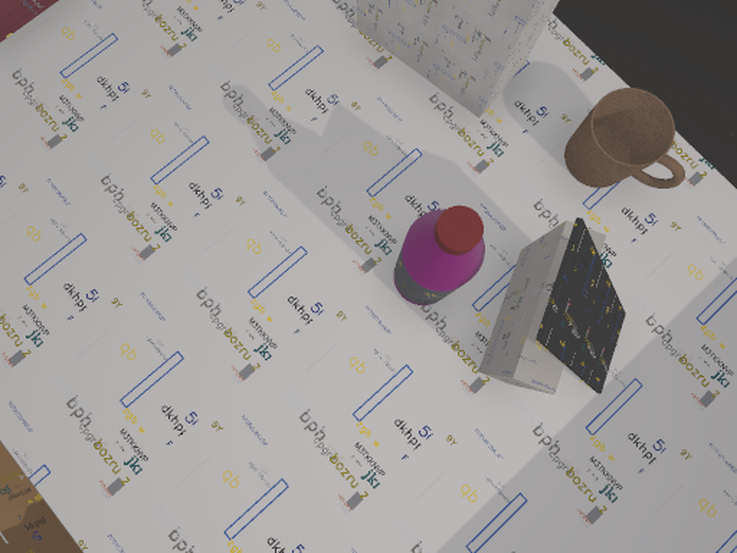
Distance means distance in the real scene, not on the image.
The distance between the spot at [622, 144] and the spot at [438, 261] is 12.5 inches.
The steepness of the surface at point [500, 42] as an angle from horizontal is 90 degrees.
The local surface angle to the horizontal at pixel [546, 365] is 0 degrees.
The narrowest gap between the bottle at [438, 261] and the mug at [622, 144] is 6.4 inches.
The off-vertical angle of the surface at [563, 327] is 36 degrees.
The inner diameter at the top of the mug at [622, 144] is 3.0 inches.
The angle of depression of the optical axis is 81 degrees.
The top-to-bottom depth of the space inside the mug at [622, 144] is 2.5 inches.
